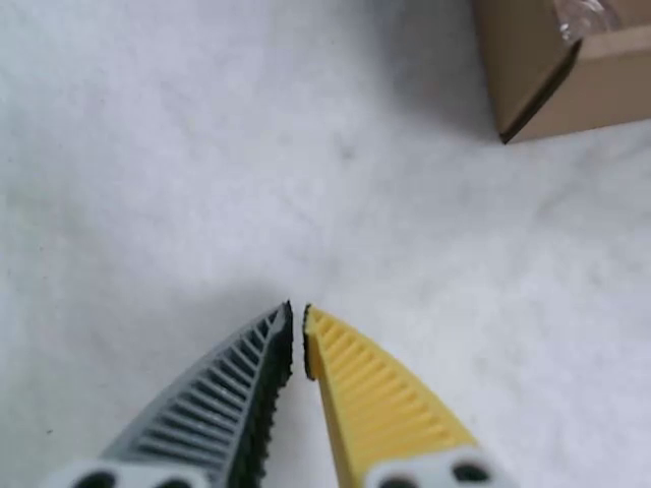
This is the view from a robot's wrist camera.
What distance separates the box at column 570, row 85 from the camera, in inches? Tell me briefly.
The box at column 570, row 85 appears at a camera distance of 4.2 in.
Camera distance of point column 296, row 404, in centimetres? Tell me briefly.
Point column 296, row 404 has a depth from the camera of 14.9 cm.
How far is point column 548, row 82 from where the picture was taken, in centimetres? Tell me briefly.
The range from the camera to point column 548, row 82 is 11.0 cm.
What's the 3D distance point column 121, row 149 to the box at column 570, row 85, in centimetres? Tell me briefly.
Going straight from point column 121, row 149 to the box at column 570, row 85 covers 14.8 cm.
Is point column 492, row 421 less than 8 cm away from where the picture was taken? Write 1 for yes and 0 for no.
0
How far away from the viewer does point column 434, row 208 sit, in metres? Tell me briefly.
The z-distance from the camera to point column 434, row 208 is 0.152 m.
